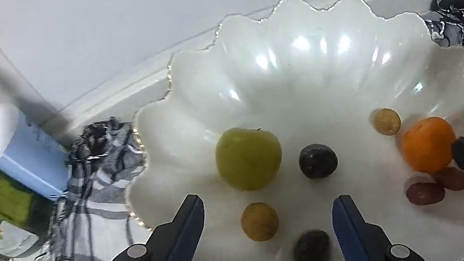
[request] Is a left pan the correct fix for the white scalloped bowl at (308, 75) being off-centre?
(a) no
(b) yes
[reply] a
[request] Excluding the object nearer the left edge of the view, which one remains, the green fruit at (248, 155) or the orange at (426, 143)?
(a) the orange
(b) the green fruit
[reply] a
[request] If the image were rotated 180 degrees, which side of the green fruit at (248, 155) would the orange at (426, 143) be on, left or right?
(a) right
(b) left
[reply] b
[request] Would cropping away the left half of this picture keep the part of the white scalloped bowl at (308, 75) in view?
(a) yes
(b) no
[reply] a
